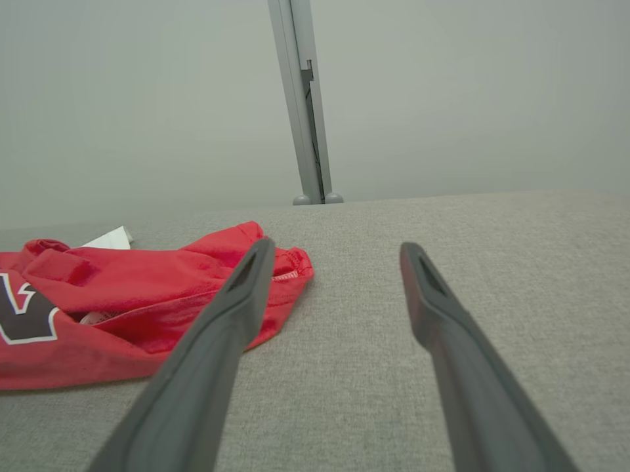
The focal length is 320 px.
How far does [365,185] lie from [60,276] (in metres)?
0.539

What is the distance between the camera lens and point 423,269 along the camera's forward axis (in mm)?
92

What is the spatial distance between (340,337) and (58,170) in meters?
0.838

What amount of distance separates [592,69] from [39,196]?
1.190 metres

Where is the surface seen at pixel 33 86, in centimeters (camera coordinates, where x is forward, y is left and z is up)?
(65.0, 56.1, 29.8)

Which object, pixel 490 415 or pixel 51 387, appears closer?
pixel 490 415

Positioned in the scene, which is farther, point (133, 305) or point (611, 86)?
point (611, 86)

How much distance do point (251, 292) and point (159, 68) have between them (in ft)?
2.174

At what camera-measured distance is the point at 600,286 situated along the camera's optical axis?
0.209 meters

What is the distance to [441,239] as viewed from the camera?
0.942 feet

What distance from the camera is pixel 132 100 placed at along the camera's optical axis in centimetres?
63.8

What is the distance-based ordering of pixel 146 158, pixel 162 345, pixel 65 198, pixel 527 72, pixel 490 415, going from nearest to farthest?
1. pixel 490 415
2. pixel 162 345
3. pixel 527 72
4. pixel 146 158
5. pixel 65 198

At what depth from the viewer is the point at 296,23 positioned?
1.738 feet

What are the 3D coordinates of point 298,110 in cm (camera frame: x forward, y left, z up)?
(60.5, 3.2, 23.8)

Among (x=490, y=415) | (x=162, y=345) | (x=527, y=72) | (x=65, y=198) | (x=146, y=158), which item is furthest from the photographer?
(x=65, y=198)

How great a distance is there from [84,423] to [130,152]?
64.5 cm

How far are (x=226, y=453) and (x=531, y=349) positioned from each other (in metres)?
0.178

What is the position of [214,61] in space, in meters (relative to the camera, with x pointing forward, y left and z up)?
(0.576, 0.178, 0.311)

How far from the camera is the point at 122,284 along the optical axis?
0.220m

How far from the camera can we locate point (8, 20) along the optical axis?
586 millimetres

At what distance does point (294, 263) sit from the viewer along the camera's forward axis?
0.268 meters

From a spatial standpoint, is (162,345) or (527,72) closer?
(162,345)

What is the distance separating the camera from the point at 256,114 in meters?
0.617
